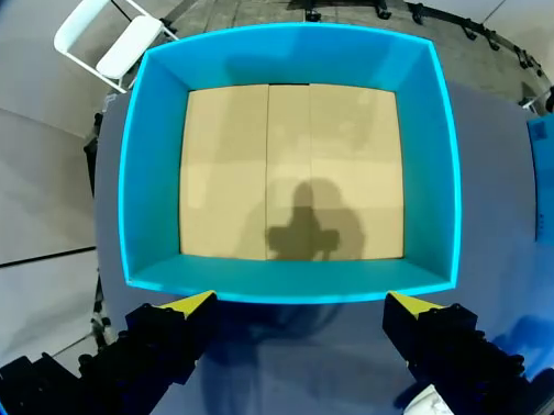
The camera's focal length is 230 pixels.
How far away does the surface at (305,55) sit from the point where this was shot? It's about 10.3 in away.
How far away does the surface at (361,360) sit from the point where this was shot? It's about 13.0 in away.
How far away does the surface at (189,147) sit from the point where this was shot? It's about 14.0 in away.
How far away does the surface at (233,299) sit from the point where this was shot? It's about 8.3 in away.
